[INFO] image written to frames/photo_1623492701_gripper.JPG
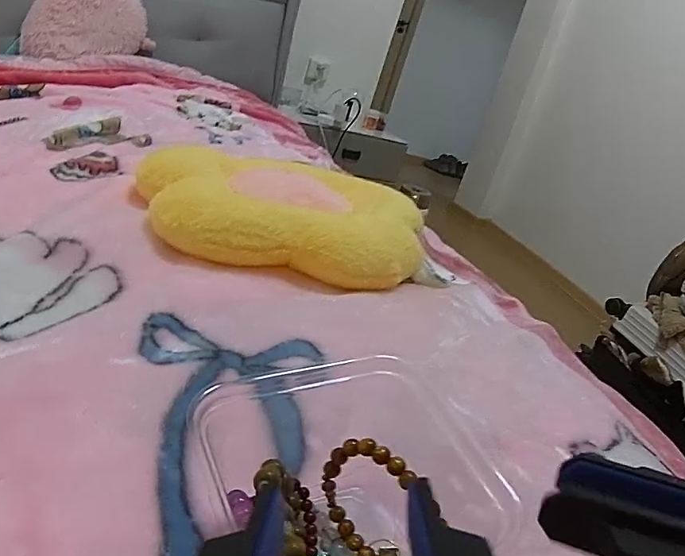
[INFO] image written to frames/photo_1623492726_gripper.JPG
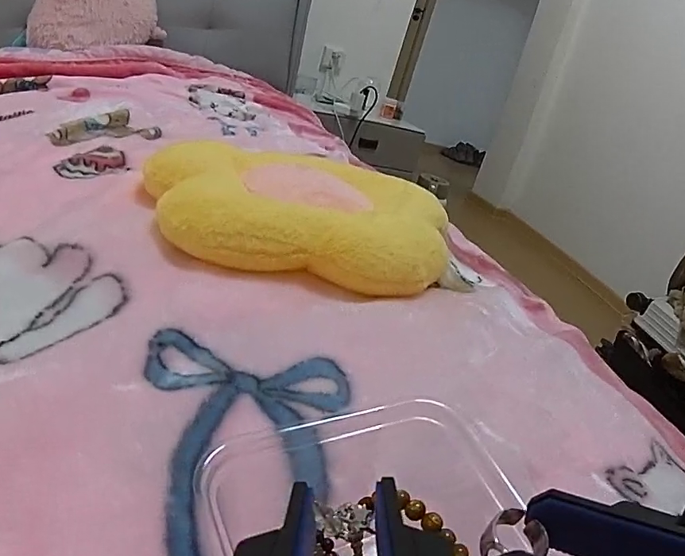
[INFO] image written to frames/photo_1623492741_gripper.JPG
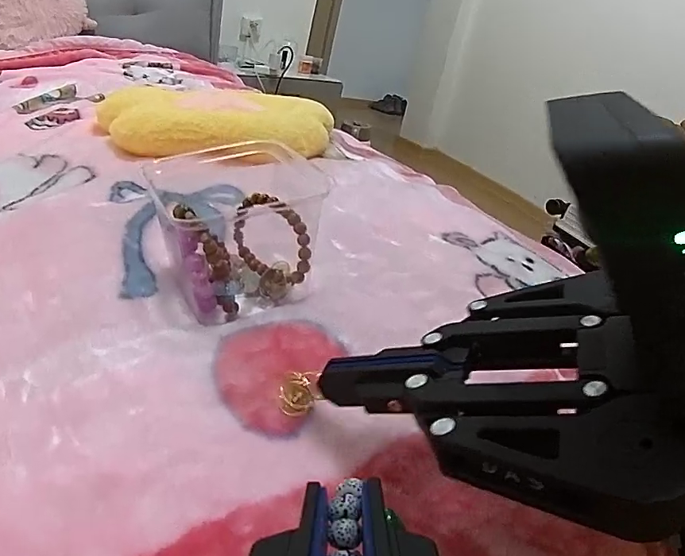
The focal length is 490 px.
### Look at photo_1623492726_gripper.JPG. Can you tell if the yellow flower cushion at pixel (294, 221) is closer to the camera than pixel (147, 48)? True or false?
True.

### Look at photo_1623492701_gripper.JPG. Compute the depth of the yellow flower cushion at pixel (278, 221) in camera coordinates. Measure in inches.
That's 16.4 inches.

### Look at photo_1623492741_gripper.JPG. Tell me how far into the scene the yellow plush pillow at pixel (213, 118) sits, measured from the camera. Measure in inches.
The depth is 21.0 inches.

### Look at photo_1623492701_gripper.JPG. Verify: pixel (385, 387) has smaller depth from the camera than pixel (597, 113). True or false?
True.

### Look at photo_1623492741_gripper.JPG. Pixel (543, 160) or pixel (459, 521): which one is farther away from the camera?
Pixel (543, 160) is deeper.

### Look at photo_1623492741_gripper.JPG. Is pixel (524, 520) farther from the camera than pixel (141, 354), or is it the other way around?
That would be pixel (141, 354).

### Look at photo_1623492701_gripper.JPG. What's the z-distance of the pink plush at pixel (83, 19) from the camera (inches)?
46.6 inches from the camera.

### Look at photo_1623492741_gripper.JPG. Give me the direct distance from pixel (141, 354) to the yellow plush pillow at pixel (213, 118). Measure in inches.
Straight line: 15.1 inches.

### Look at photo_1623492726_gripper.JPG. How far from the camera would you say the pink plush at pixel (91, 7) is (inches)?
It's 45.4 inches away.

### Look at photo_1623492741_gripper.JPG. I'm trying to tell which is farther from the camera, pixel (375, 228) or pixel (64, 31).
Pixel (64, 31) sits farther back.

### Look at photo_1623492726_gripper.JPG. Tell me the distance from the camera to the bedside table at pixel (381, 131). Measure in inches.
Depth: 66.9 inches.

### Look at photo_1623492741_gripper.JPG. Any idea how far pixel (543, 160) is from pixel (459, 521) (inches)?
They're about 91.8 inches apart.

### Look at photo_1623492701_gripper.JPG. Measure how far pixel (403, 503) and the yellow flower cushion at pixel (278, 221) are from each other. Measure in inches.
It's about 10.5 inches.

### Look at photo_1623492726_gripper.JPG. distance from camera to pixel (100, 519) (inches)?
I'd say 6.6 inches.

